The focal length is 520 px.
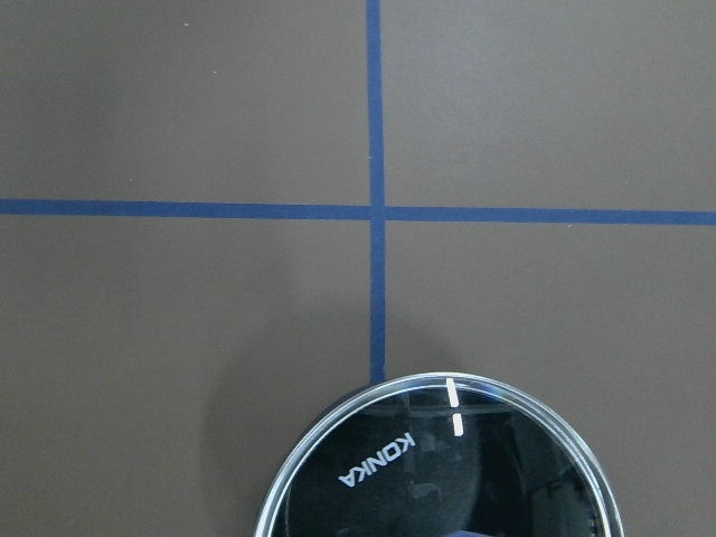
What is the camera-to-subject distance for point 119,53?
34.8 cm

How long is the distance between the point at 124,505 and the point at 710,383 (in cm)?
39.1

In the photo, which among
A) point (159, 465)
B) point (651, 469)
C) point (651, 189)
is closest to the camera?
point (159, 465)

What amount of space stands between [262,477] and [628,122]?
13.83 inches

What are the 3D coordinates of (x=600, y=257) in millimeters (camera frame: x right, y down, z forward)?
(168, -9, 361)

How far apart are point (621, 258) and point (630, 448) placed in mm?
128

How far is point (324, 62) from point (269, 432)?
0.823 ft

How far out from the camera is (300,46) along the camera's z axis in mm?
361

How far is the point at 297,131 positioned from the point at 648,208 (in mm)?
253

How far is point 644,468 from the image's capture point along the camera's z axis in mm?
344

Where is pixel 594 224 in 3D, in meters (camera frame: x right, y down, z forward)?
(0.166, -0.033, 0.363)

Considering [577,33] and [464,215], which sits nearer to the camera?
[464,215]

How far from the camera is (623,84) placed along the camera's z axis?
1.247 ft

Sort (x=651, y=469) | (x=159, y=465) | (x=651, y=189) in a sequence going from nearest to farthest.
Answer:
(x=159, y=465) < (x=651, y=469) < (x=651, y=189)

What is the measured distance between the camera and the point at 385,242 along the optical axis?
0.348 m

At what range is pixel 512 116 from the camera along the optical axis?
36.8cm

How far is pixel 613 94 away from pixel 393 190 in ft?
0.592

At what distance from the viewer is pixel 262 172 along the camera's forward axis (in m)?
0.346

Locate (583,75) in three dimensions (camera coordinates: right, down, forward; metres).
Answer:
(0.164, -0.142, 0.378)

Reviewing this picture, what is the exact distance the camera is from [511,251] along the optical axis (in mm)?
355

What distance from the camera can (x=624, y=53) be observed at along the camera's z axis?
384 millimetres

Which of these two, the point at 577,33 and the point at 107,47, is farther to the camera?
the point at 577,33

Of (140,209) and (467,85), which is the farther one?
(467,85)
